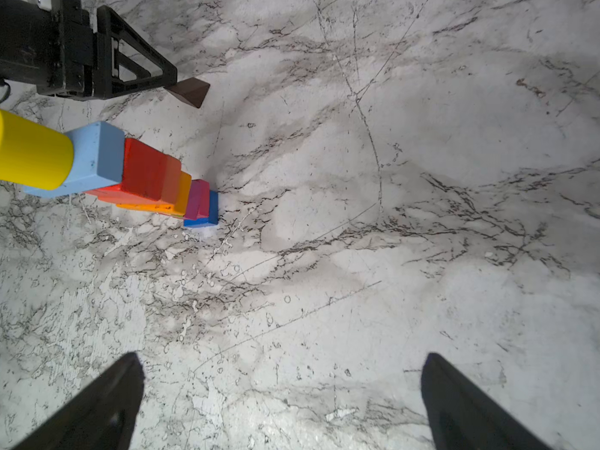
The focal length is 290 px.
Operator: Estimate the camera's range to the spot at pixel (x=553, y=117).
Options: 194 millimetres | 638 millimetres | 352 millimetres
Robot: 194 millimetres
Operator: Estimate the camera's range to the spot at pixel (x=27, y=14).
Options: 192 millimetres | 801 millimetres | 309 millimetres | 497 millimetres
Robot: 192 millimetres
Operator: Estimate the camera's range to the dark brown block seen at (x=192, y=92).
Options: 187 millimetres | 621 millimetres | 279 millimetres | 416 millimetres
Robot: 279 millimetres
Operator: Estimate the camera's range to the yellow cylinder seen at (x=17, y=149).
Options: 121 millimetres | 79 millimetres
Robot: 121 millimetres
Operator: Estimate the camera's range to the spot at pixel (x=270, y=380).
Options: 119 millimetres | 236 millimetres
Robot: 236 millimetres
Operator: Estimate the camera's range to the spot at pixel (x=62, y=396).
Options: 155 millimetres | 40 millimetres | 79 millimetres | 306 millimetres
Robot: 306 millimetres
